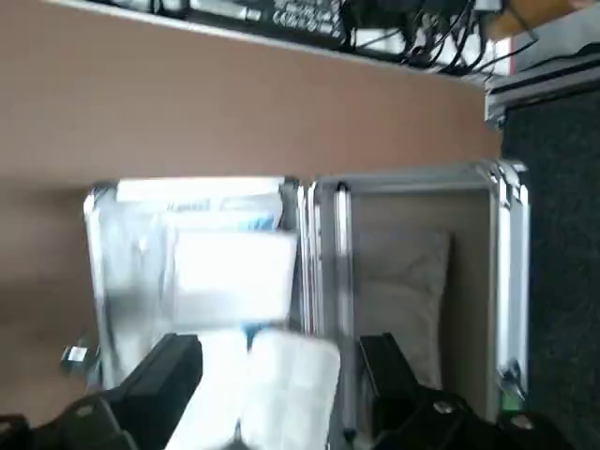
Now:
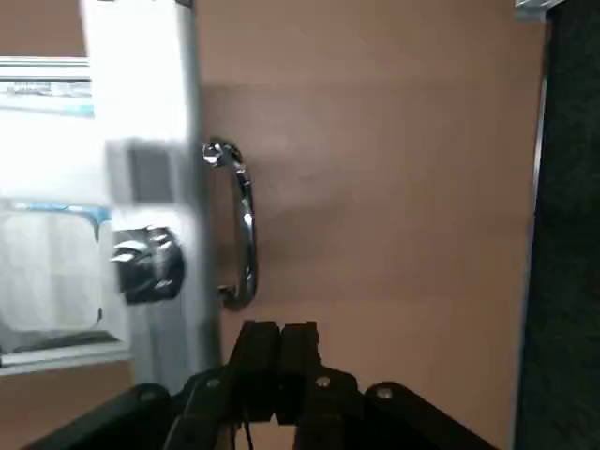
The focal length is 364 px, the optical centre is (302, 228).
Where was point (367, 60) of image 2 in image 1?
[400, 158]
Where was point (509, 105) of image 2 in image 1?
hidden
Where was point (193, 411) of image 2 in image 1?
on the gripper
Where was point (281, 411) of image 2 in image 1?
on the gripper
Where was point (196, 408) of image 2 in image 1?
on the gripper
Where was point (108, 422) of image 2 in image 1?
on the gripper
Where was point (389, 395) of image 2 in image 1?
on the gripper
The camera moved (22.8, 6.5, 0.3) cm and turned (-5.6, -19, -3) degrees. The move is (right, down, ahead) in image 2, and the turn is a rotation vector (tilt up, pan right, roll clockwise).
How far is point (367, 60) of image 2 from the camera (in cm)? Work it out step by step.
Match in image 1: (400, 158)
Lens distortion: small
Without the rotation = (400, 158) rotated by (5.6, 19, 3) degrees = (559, 114)
Disparity in x = 559 - 367 = 192 px
Pixels from centre = 559 - 302 = 257 px
Depth = (focal length · move right - pixels from centre · move ahead) / disparity = (364 · 22.8 - 257 · 0.3) / 192 = (8299.2 - 77.1) / 192 = 8222.1 / 192 = 42.8 cm
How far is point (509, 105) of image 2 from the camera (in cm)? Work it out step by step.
Match in image 1: hidden, so can't triangulate
Depth by eye ≈ 47.3 cm
